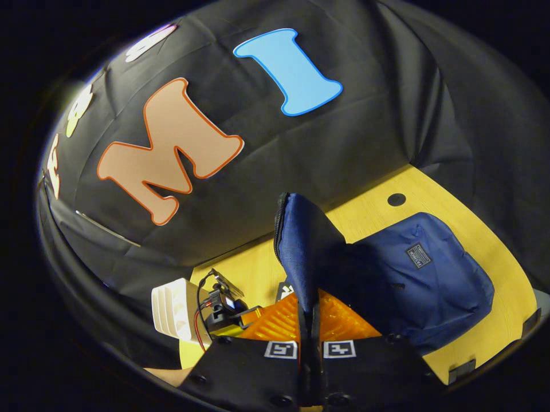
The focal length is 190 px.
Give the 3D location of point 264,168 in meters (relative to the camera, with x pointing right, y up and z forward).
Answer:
(-0.028, 0.107, 0.459)

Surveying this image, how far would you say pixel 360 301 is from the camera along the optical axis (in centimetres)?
23.2

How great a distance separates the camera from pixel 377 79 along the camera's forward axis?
304 millimetres

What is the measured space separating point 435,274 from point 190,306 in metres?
0.562

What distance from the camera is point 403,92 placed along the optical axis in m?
0.313

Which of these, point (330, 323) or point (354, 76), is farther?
point (354, 76)

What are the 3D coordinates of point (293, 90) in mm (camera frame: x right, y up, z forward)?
(25, 301, 346)

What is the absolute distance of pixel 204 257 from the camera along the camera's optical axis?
671 millimetres

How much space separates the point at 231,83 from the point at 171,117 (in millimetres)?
163

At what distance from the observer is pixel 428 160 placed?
442mm

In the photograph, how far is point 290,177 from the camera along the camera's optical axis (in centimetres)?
48.2

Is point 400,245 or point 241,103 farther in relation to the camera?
point 241,103

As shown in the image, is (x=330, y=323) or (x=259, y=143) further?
(x=259, y=143)

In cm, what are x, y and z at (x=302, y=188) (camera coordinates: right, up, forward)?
(7.6, 5.5, 50.5)

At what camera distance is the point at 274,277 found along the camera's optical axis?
19.84 inches

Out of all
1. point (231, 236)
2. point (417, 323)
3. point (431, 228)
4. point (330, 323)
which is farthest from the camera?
point (231, 236)

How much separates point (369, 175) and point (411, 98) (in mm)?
305

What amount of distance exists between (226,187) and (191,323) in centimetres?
42.5

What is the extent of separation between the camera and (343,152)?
43.9 centimetres

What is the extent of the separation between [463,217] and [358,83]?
454 mm

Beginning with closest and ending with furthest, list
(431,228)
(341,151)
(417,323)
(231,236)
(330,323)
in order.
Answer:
(330,323)
(417,323)
(431,228)
(341,151)
(231,236)

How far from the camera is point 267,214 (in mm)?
552

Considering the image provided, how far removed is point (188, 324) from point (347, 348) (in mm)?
477
